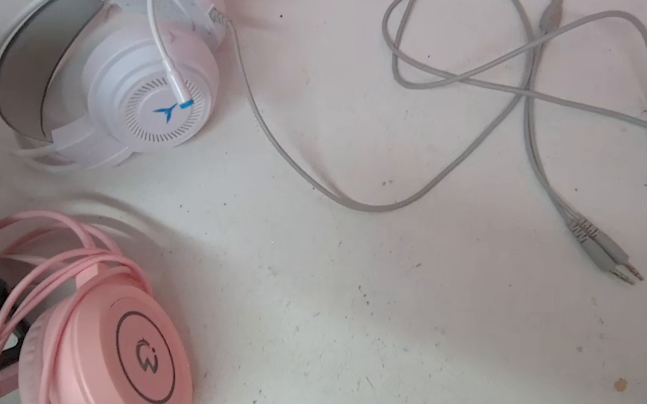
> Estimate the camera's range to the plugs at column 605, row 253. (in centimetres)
29.0 centimetres
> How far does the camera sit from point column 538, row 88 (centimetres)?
34.8 centimetres
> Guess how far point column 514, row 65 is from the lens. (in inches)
14.1 inches
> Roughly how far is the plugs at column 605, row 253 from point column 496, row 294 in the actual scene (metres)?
0.074 metres
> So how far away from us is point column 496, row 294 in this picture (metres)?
0.292 metres
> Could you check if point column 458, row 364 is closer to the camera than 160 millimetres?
no
